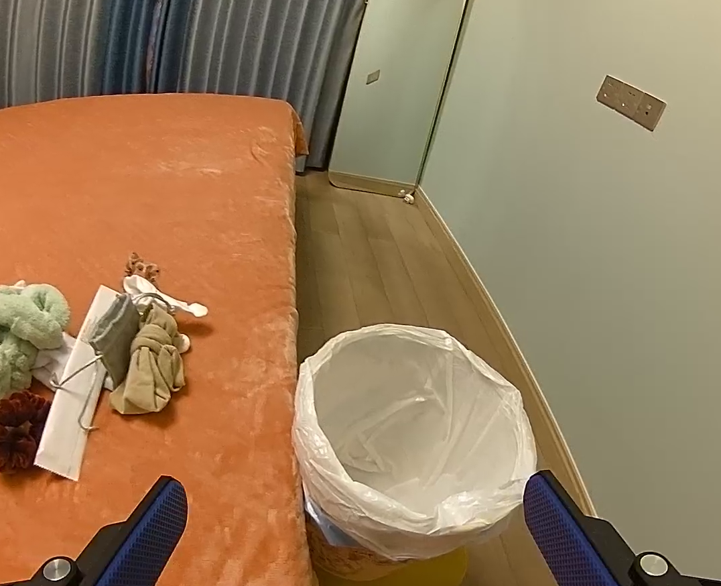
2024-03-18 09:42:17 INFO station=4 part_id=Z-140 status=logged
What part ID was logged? The logged part ID is Z-140.
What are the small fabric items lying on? An orange bed cover
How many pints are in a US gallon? There are 8 pints in a US gallon.
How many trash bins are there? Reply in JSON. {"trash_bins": 1}
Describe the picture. A gripper's view of a bedroom shows a bed with an orange cover and a few small fabric items on it, beside a lined trash bin on a wooden floor.
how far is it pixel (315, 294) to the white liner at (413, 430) Straight line: 0.86 m.
